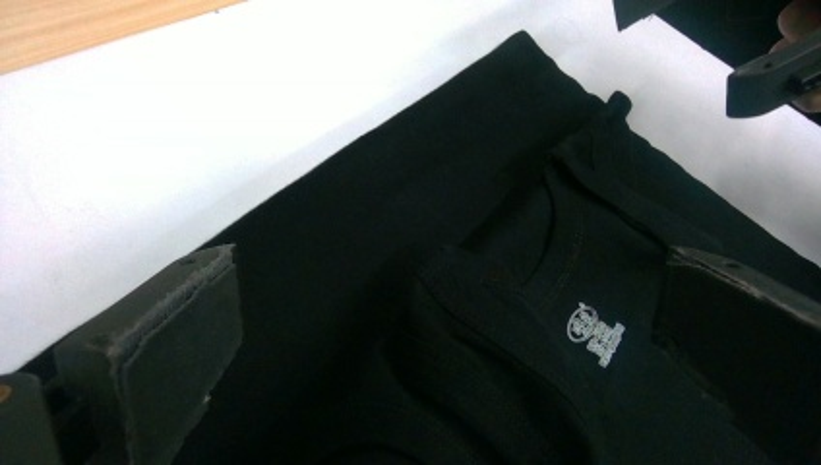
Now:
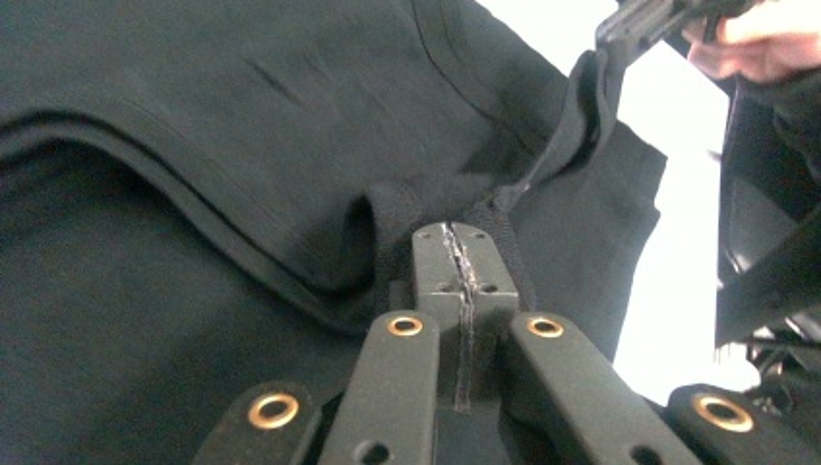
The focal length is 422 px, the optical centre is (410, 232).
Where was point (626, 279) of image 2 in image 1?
out of view
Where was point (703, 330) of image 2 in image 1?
out of view
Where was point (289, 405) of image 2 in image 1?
on the gripper
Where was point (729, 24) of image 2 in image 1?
out of view
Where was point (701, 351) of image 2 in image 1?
out of view
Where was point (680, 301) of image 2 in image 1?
out of view
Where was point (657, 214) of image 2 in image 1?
out of view
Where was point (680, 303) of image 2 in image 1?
out of view
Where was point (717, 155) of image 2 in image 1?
out of view
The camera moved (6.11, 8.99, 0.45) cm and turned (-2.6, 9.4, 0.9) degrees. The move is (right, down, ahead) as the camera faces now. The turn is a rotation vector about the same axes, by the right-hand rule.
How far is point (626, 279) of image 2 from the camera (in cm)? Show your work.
Same point in image 1: out of view, so can't triangulate
Estimated depth ≈ 24.0 cm
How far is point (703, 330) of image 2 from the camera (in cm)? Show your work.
Same point in image 1: out of view, so can't triangulate
Estimated depth ≈ 25.5 cm
